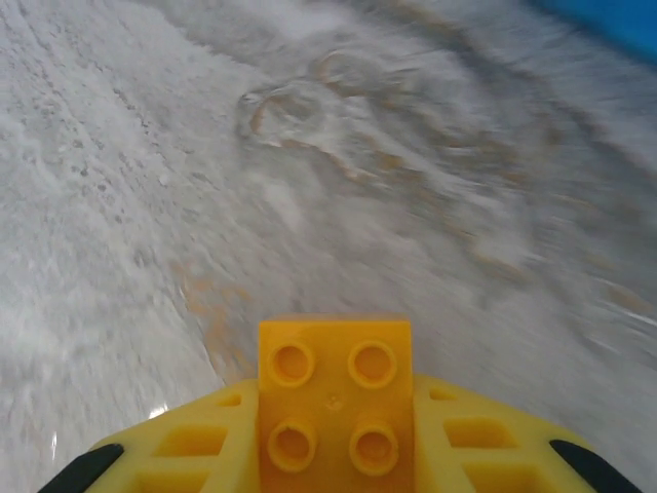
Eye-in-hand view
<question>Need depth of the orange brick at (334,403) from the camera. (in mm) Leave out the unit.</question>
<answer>78</answer>
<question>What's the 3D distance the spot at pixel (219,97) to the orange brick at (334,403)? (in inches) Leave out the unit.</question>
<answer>4.1</answer>
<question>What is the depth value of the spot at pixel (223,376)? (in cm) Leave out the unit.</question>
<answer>12.3</answer>
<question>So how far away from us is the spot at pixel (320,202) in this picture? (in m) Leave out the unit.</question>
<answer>0.126</answer>
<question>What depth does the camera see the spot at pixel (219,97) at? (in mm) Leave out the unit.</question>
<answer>131</answer>
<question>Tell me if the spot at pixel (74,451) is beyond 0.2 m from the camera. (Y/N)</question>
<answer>N.</answer>
